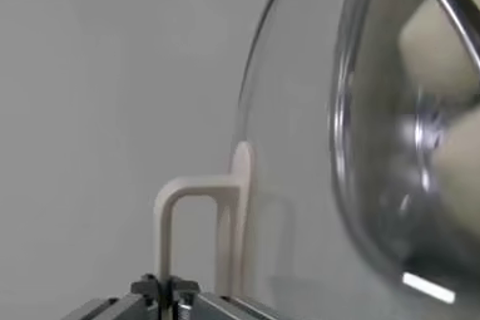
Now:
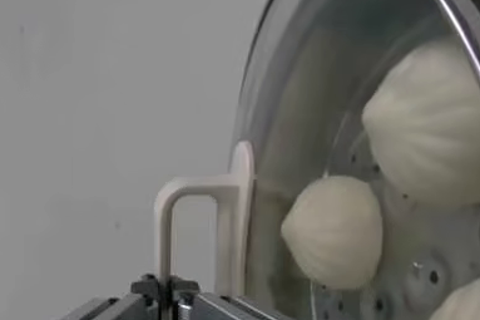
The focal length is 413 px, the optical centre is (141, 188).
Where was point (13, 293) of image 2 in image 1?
[94, 179]
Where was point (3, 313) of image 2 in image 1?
[84, 200]
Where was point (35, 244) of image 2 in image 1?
[118, 130]
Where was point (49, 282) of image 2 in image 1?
[130, 170]
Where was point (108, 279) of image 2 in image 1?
[187, 167]
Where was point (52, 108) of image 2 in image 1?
out of view
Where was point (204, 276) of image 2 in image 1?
[284, 167]
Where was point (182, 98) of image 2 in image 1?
out of view
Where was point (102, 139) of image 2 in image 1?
[188, 23]
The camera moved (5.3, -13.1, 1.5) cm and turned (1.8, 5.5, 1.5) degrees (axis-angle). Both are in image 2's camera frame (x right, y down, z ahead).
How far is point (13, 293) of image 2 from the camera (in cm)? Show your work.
Same point in image 1: (94, 179)
Lens distortion: small
With the camera's turn undone = (94, 179) rotated by (-1.8, -5.5, -1.5) degrees = (53, 194)
Disparity in y = 194 - 293 = -99 px
Pixels from centre = 194 - 188 = 6 px
Depth = (focal length × move down - pixels from centre × move ahead) / disparity = (413 × (-13.1) - 6 × 1.5) / (-99) = (-5410.3 - 9) / (-99) = -5419.3 / (-99) = 54.7 cm
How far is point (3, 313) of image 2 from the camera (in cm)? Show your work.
Same point in image 1: (84, 200)
Lens distortion: small
With the camera's turn undone = (84, 200) rotated by (-1.8, -5.5, -1.5) degrees = (43, 215)
Disparity in y = 215 - 313 = -98 px
Pixels from centre = 215 - 188 = 27 px
Depth = (focal length × move down - pixels from centre × move ahead) / disparity = (413 × (-13.1) - 27 × 1.5) / (-98) = (-5410.3 - 40.5) / (-98) = -5450.8 / (-98) = 55.6 cm
